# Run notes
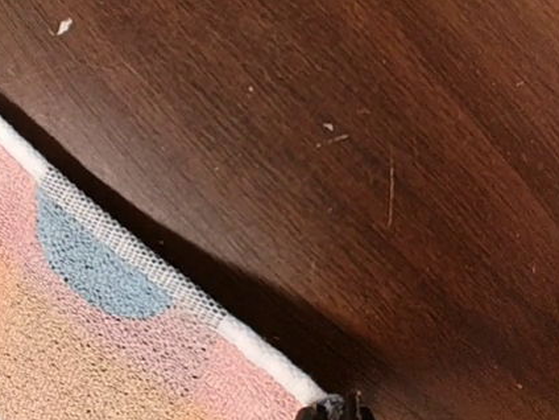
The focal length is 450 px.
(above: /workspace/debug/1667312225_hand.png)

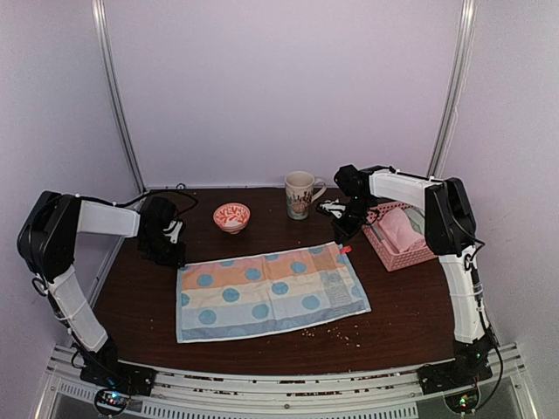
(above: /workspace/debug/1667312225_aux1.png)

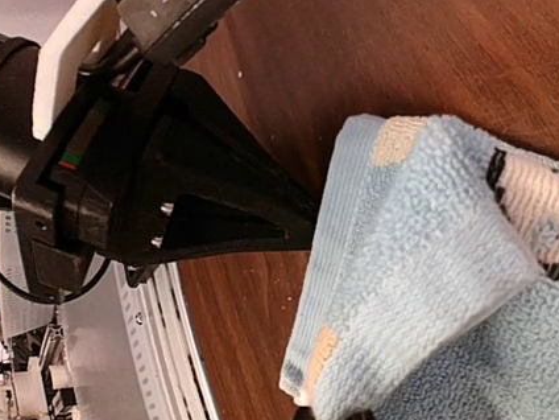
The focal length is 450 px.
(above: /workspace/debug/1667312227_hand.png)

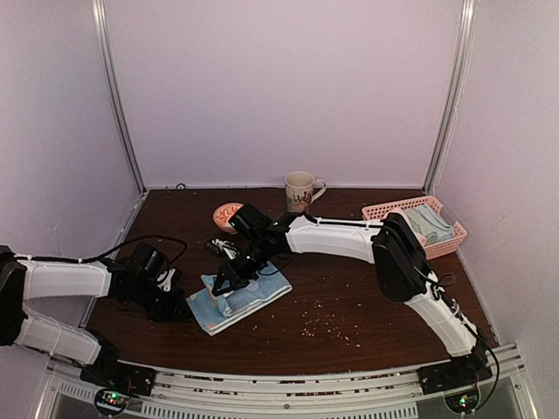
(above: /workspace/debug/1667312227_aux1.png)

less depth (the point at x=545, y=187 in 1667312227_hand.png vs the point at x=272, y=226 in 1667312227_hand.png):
The point at x=545, y=187 in 1667312227_hand.png.
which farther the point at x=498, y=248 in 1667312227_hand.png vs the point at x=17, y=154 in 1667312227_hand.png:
The point at x=17, y=154 in 1667312227_hand.png.
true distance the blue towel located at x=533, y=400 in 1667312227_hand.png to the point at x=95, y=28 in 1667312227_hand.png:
14.7 centimetres.
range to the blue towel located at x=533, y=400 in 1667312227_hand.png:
8.5 centimetres.
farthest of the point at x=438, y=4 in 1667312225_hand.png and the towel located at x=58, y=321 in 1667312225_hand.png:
The towel located at x=58, y=321 in 1667312225_hand.png.
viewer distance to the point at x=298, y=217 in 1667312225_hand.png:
9.9 centimetres.
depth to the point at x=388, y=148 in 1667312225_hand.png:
9.1 centimetres.
